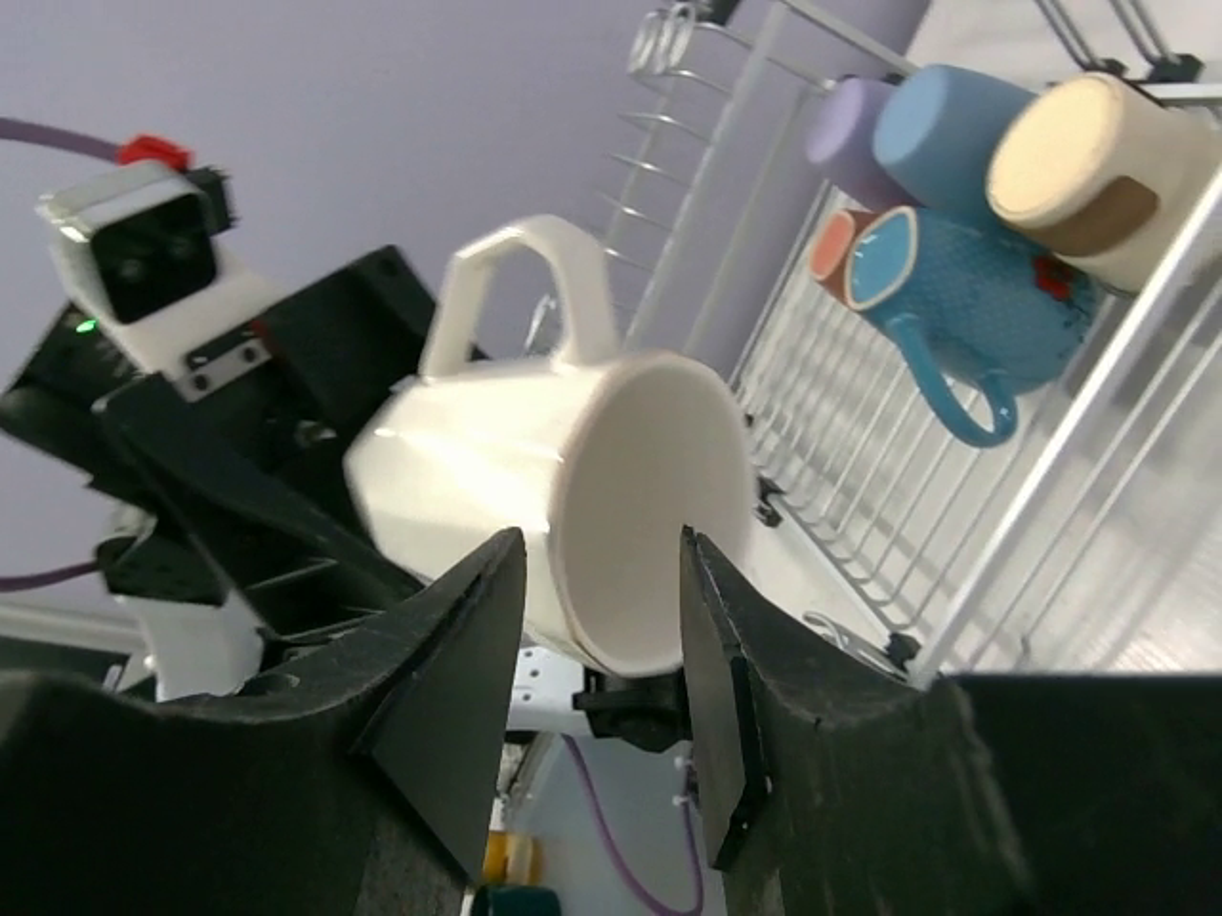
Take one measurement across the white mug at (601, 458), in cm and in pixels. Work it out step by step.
True size ≈ 11.0 cm
Edge pixels: (422, 359), (746, 539)
Apparent size = sqrt((746 - 422)^2 + (539 - 359)^2) = 371 px
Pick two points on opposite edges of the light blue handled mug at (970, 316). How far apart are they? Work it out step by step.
True size ≈ 12.2 cm
Edge pixels: (864, 233), (1052, 380)
Apparent size = sqrt((1052 - 864)^2 + (380 - 233)^2) = 239 px
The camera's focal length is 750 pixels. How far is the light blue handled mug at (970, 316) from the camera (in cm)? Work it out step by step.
Distance from the camera = focal length * true size / apparent size = 750 * 12.2 / 239 = 38.3 cm
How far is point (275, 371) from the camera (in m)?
0.287
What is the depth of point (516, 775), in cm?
103.1
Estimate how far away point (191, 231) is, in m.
0.254
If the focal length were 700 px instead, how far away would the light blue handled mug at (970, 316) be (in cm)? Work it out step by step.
Distance from the camera = focal length * true size / apparent size = 700 * 12.2 / 239 = 35.7 cm
